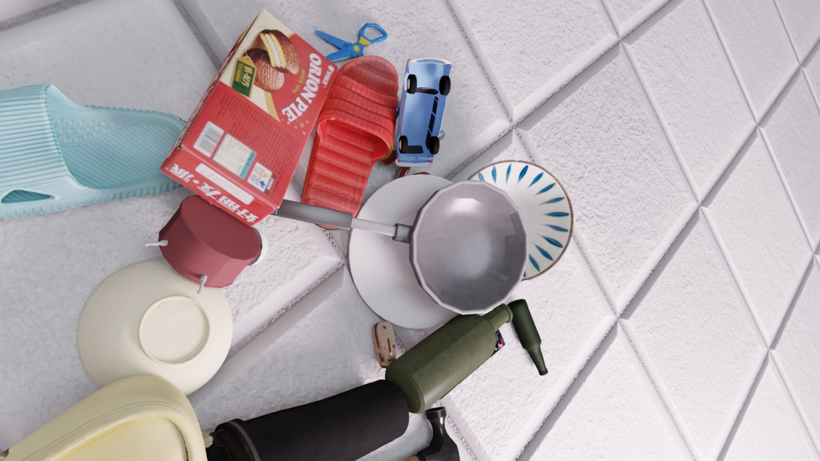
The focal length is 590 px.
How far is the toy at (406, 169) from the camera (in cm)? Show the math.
Edge pixels: (381, 161), (445, 133)
True size ≈ 9.8 cm
Apparent size = √((445 − 381)² + (161 − 133)²) = 70 px
Depth = focal length × true size ÷ apparent size = 590 × 9.8 ÷ 70 = 82.6 cm
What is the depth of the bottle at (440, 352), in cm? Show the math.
Edge pixels: (401, 393), (510, 309)
True size ≈ 18.1 cm
Apparent size = √((510 − 401)² + (393 − 309)²) = 138 px
Depth = focal length × true size ÷ apparent size = 590 × 18.1 ÷ 138 = 77.4 cm
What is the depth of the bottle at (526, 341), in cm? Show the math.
Edge pixels: (514, 300), (543, 375)
True size ≈ 12.4 cm
Apparent size = √((543 − 514)² + (375 − 300)²) = 80 px
Depth = focal length × true size ÷ apparent size = 590 × 12.4 ÷ 80 = 91.5 cm
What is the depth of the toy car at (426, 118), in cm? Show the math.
Edge pixels: (429, 58), (414, 164)
True size ≈ 13.9 cm
Apparent size = √((429 − 414)² + (164 − 58)²) = 107 px
Depth = focal length × true size ÷ apparent size = 590 × 13.9 ÷ 107 = 76.6 cm
